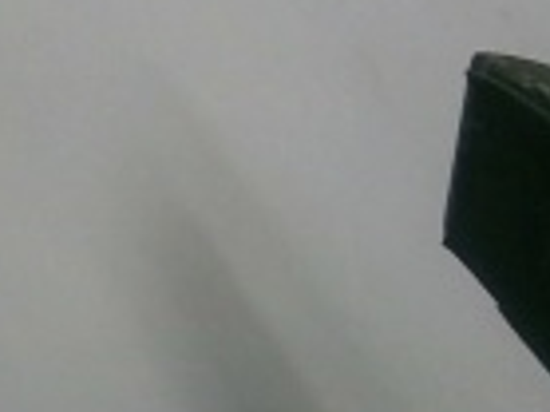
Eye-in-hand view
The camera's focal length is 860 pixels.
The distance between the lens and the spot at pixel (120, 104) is 178 mm.
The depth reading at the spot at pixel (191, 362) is 157 mm.
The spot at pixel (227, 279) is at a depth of 164 mm.
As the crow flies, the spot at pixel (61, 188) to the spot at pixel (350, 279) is 59 mm.
